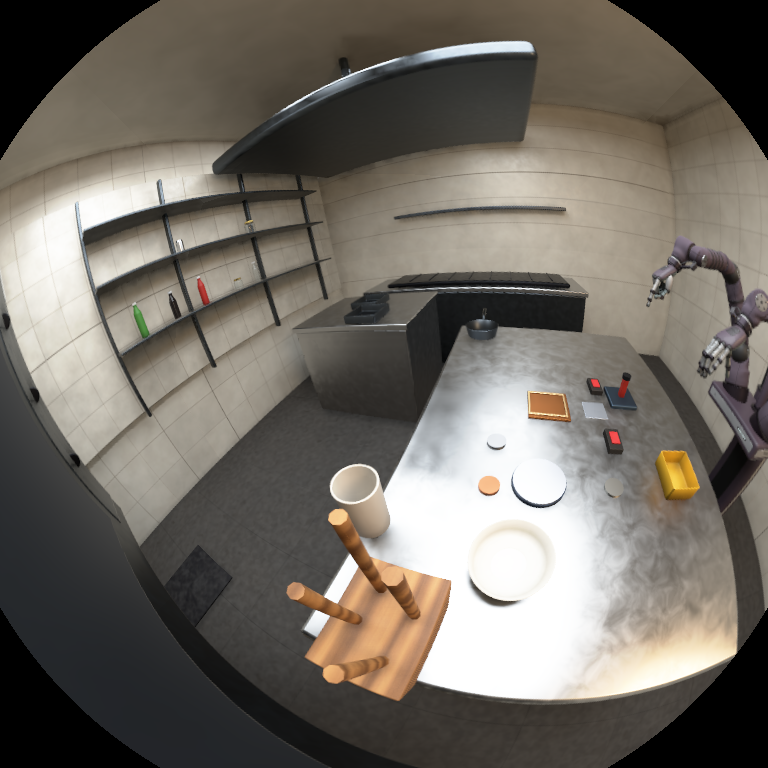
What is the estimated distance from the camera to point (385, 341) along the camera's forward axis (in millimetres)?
1860

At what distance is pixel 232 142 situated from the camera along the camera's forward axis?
5.356ft

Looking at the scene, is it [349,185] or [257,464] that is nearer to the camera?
[257,464]

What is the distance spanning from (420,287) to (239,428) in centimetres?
232.9

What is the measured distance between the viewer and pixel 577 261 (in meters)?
2.250

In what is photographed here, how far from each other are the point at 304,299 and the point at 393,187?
5.833 feet

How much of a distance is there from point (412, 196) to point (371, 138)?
106.5 centimetres

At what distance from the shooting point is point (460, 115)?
1.265 meters

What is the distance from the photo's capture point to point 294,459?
206.1cm

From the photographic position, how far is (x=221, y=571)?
1.190 meters

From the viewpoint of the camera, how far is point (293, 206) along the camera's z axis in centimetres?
255.3

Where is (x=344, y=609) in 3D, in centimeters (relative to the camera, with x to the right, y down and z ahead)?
(-4.1, 23.5, 20.8)

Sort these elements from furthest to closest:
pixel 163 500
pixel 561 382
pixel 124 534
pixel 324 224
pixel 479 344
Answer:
pixel 324 224 → pixel 163 500 → pixel 479 344 → pixel 561 382 → pixel 124 534

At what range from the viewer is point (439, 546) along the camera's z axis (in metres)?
0.497

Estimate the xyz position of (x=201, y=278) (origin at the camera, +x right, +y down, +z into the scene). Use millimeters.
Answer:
(-1544, -892, 1777)

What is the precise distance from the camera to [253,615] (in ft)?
3.167

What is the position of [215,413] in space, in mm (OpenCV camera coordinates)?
(-1561, 273, 2134)

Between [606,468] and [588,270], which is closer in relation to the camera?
[606,468]

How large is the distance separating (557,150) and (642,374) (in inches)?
105.66

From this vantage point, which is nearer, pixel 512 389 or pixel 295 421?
pixel 512 389

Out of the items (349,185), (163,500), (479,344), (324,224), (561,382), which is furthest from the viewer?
(324,224)

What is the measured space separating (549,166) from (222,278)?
138.07 inches

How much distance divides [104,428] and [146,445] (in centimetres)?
42.0
